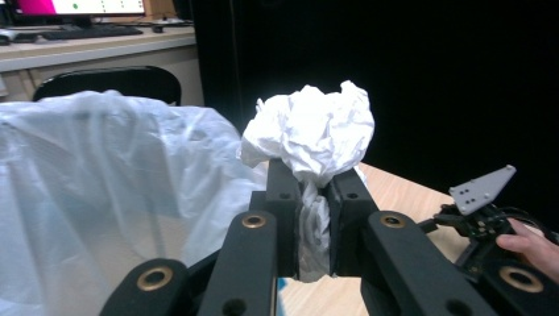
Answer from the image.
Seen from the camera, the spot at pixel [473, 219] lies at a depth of 408 millimetres.
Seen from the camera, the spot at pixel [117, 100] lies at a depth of 224 millimetres.
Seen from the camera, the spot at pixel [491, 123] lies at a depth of 918 millimetres.
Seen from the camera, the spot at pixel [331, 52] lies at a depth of 1202 millimetres.
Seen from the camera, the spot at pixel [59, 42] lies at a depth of 1238 millimetres.
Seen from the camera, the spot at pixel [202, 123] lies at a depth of 205 millimetres.
